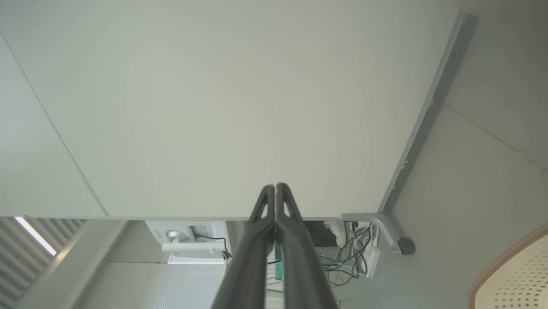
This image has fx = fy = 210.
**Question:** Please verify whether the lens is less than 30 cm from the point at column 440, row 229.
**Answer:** no

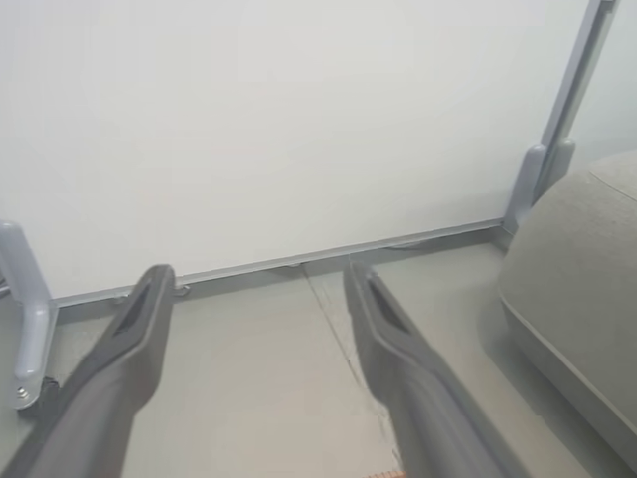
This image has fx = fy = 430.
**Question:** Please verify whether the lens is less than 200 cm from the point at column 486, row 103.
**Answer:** yes

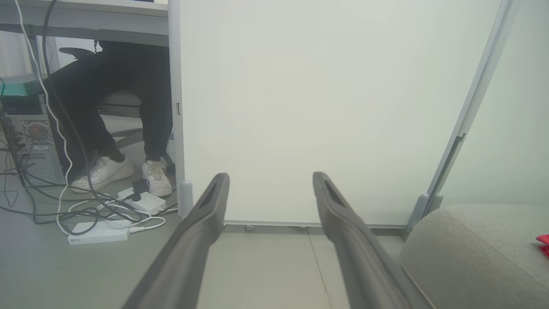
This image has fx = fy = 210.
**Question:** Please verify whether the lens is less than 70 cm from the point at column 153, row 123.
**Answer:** no

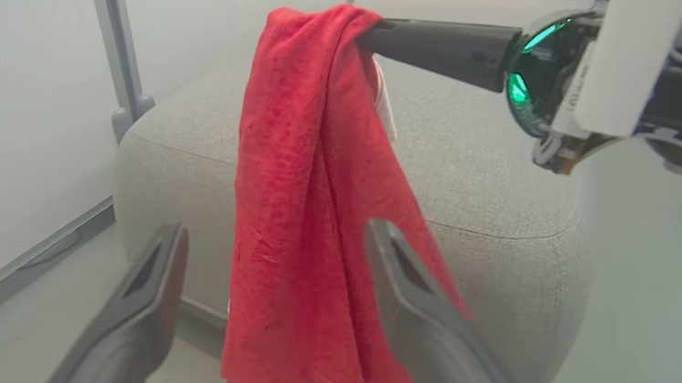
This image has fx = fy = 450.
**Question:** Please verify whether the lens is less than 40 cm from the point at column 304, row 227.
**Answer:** yes

